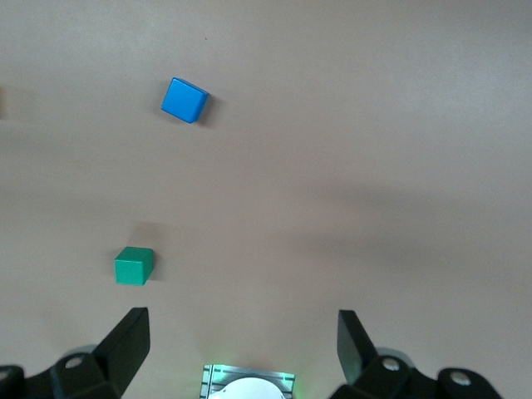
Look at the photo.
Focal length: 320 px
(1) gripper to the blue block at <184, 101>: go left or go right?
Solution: Looks like left.
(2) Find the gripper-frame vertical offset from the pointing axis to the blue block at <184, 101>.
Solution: Move the gripper 16.7 cm up.
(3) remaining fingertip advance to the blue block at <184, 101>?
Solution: The blue block at <184, 101> is 32.5 cm ahead.
